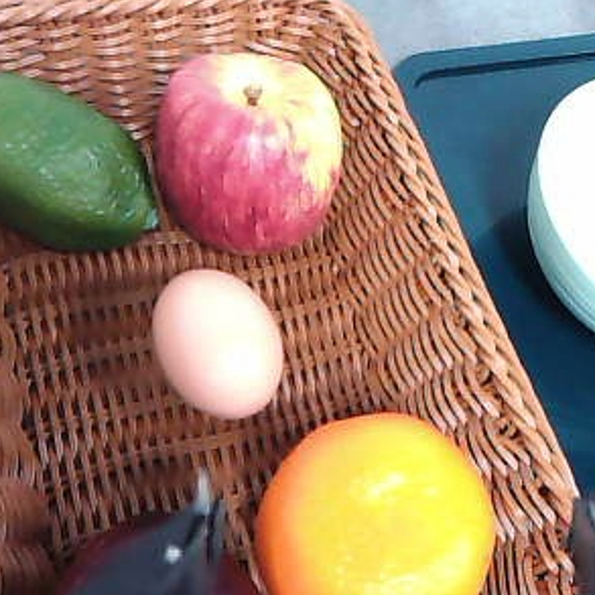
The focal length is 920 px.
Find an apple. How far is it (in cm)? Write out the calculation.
Position in the image: (246, 141)
Endpoints: (249, 53), (249, 252)
Apparent size = 252 − 53 = 199 px
True size ≈ 7.5 cm
Distance = focal length × true size / apparent size = 920 × 7.5 / 199 = 34.7 cm
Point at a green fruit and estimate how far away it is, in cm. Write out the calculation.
Position in the image: (25, 151)
Endpoints: (12, 226), (77, 100)
Apparent size = √((77 − 12)² + (226 − 100)²) = 142 px
True size ≈ 5.2 cm
Distance = focal length × true size / apparent size = 920 × 5.2 / 142 = 33.7 cm
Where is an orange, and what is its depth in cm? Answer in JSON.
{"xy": [372, 539], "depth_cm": 27.9}
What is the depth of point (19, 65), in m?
0.361
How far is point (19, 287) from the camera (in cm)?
35.4
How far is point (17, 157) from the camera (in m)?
0.323
